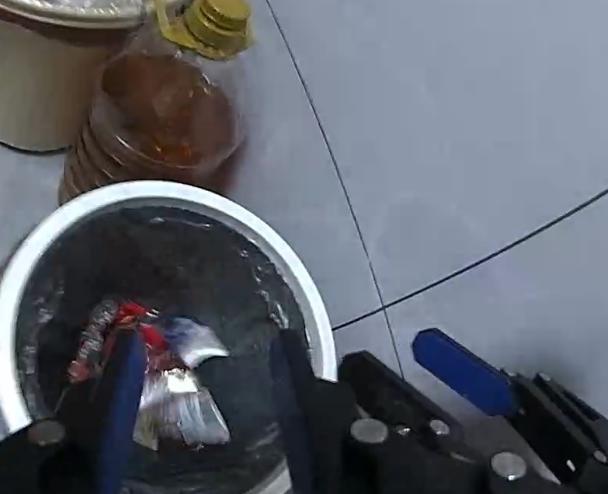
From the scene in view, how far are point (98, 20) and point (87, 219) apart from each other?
18.9 centimetres

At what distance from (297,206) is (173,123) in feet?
0.452

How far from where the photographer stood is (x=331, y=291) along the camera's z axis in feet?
1.340

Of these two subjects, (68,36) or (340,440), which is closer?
(340,440)

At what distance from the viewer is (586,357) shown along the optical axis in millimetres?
235

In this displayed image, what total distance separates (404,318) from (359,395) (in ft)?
0.611

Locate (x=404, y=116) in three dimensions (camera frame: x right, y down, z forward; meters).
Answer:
(0.076, -0.093, 0.333)

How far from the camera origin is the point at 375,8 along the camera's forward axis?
340 millimetres

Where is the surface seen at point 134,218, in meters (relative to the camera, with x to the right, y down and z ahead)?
(-0.124, -0.020, 0.335)

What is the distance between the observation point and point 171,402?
38.5 centimetres

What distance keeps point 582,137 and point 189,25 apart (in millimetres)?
287

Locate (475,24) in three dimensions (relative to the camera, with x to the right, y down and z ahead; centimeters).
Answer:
(11.9, -14.0, 27.5)

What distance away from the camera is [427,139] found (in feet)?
1.048

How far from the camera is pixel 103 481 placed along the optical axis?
0.071 m

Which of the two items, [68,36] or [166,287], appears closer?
[68,36]

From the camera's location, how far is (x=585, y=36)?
21.7 centimetres

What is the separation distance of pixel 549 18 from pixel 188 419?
1.302 feet

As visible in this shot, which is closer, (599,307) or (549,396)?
(549,396)

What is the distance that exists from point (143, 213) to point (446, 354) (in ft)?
0.772

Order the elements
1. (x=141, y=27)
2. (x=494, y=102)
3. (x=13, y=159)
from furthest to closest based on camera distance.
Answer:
(x=13, y=159)
(x=141, y=27)
(x=494, y=102)

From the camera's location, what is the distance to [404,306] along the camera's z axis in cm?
34.6

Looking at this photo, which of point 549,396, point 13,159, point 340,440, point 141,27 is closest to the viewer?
point 340,440

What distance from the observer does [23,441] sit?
0.069 m
